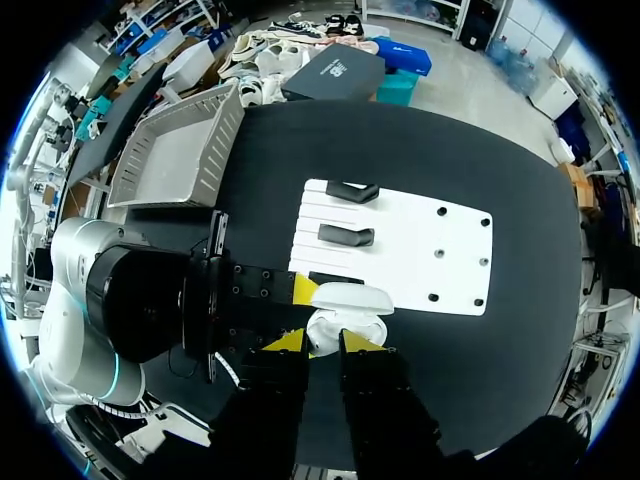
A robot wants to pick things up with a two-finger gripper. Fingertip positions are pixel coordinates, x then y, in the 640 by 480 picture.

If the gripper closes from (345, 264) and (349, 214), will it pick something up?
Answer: Yes

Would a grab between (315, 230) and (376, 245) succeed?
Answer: Yes

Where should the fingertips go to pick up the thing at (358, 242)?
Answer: [[343, 254], [347, 222]]

